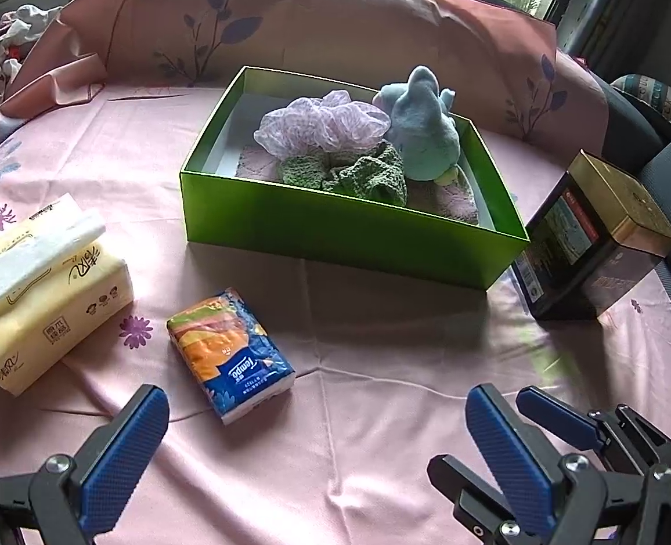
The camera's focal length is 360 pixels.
Operator: Hey, which is nearer the camera, the small blue-and-orange pocket tissue pack seen at [230, 354] or the open bright-green cardboard box seen at [343, 232]?
Robot: the small blue-and-orange pocket tissue pack
Operator: depth from camera for the crumpled dark-green knitted cloth seen at [361, 174]
I need it in cm.
Robot: 25.4 cm
Operator: What distance separates the light-blue plush toy seen at [428, 127] from the camera? I need it in cm.
Robot: 29.0 cm
Operator: At what distance from the camera does the round desk seen at [378, 487] appear? I need it in cm.
Robot: 18.8 cm
Operator: Which has the lower depth value, the spot at [54, 216] or the spot at [545, 256]?
Robot: the spot at [54, 216]
Operator: Find the depth of the spot at [512, 114]. I need it in cm.
Robot: 56.5 cm
